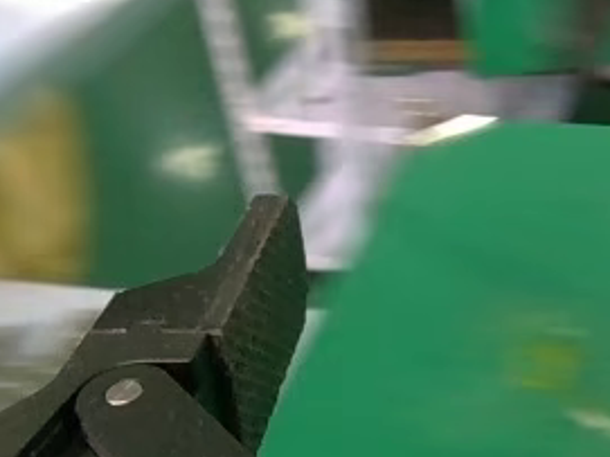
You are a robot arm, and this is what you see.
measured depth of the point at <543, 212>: 27 inches
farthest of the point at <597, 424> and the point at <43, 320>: the point at <43, 320>
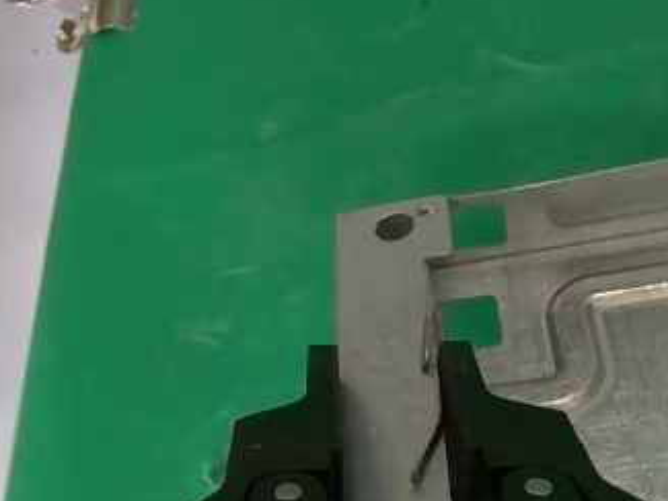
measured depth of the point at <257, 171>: 11 inches
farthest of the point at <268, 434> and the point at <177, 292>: the point at <177, 292>
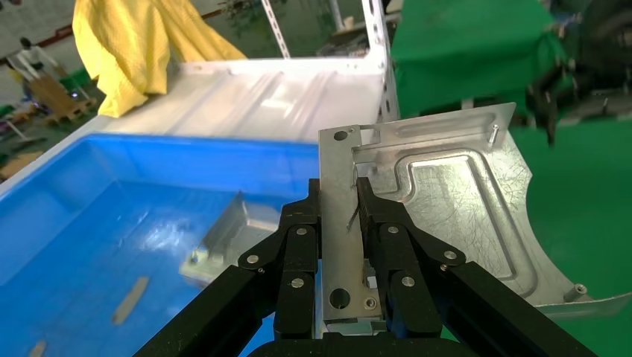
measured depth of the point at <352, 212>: 6 inches
